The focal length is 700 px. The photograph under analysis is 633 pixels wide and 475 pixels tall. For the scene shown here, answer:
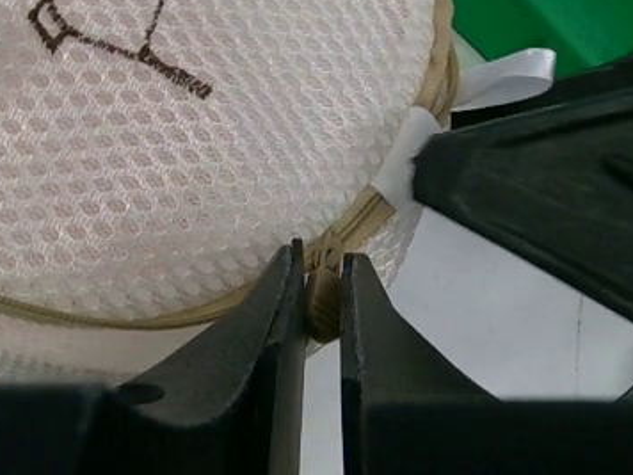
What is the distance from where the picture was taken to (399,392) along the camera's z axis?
7.7 centimetres

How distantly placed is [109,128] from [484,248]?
0.977 ft

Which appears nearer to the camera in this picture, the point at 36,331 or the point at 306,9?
the point at 36,331

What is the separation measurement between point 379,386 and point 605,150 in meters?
0.07

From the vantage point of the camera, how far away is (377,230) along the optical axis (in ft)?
0.52

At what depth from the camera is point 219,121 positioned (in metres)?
0.14

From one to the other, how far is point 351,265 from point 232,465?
8.6cm

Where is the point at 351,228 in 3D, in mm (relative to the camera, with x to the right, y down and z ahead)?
(8, -2, 156)

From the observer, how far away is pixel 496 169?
12.4 cm

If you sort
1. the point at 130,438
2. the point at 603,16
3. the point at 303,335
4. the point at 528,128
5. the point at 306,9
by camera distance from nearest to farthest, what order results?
the point at 130,438
the point at 303,335
the point at 528,128
the point at 306,9
the point at 603,16

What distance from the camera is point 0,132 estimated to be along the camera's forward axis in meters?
0.13

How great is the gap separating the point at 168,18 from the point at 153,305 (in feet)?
0.19

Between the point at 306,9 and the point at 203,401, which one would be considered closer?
the point at 203,401

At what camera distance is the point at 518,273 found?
41.3cm

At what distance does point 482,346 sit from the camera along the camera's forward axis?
384mm

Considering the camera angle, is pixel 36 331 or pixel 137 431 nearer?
pixel 137 431

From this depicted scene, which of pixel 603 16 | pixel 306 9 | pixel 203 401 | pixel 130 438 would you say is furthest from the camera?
pixel 603 16

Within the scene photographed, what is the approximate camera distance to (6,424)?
0.113 ft

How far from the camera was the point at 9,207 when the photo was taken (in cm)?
12.9

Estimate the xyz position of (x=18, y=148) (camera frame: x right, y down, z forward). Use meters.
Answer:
(-0.055, -0.017, 0.131)

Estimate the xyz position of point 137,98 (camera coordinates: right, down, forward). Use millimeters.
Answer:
(-35, -28, 139)

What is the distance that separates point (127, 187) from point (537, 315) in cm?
33.0

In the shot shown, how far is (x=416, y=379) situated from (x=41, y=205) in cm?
8.3
